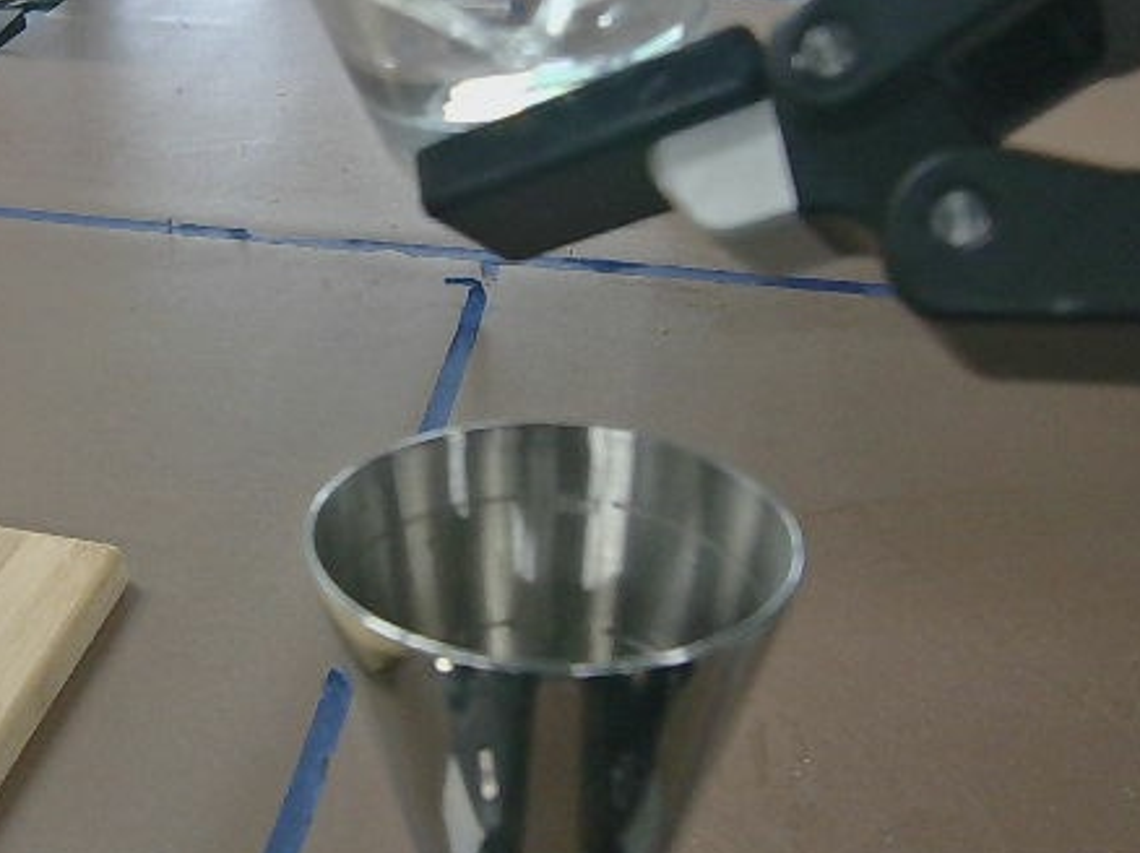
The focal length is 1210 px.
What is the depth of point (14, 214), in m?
0.663
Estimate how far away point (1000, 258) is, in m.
0.100
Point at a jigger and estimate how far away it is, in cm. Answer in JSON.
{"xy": [555, 599], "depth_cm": 21.2}
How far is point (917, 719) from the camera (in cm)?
37.2
